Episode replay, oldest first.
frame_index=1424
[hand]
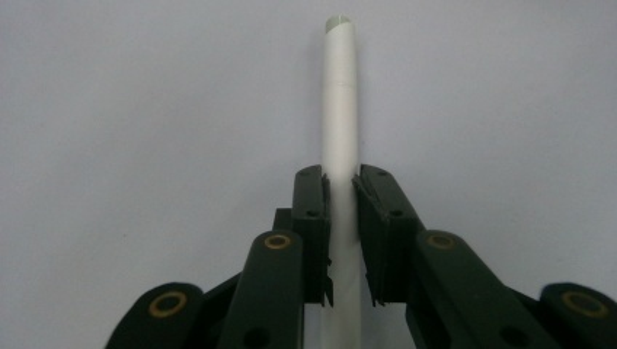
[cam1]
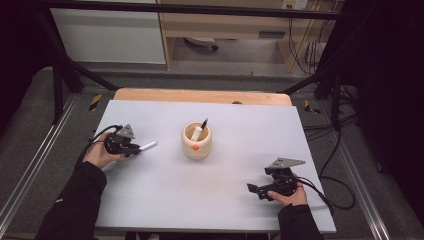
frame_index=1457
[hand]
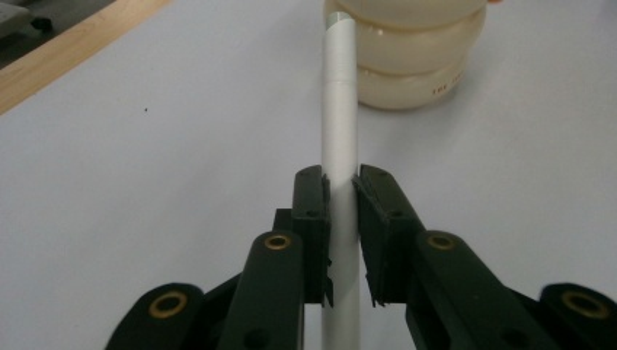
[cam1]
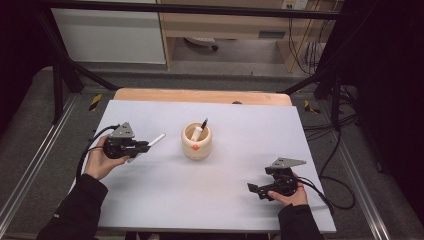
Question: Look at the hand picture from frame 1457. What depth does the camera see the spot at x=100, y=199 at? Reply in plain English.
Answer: That's 8.1 inches.

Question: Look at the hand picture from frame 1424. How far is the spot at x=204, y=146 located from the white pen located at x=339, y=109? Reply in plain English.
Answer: ~2.4 inches

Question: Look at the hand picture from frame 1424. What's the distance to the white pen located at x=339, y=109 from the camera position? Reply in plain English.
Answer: Its depth is about 4.0 inches.

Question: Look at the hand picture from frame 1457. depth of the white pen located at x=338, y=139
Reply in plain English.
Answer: 3.8 inches.

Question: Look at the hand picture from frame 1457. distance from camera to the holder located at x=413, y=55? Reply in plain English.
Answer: About 7.1 inches.

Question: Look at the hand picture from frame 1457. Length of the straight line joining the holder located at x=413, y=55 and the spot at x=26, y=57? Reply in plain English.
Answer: The distance is about 14.8 inches.

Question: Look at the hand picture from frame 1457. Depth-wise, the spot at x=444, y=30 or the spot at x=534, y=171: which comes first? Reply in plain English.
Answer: Going with the spot at x=444, y=30.

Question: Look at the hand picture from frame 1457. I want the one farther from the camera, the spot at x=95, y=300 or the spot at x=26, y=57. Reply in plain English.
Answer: Farther: the spot at x=26, y=57

